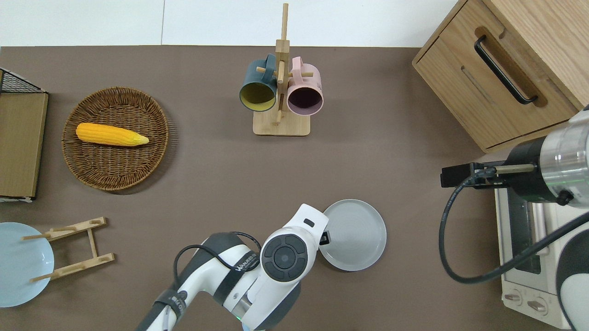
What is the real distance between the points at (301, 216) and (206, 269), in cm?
20.6
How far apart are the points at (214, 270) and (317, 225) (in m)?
0.213
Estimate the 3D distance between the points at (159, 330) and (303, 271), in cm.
20.5
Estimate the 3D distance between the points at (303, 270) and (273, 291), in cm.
5.6
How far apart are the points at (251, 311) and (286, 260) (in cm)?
10.3
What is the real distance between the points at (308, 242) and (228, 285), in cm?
14.2
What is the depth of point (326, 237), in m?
0.710
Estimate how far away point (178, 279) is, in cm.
47.4
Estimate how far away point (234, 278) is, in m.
0.500
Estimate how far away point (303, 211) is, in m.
0.629
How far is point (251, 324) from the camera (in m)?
0.495
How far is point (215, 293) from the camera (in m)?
0.511
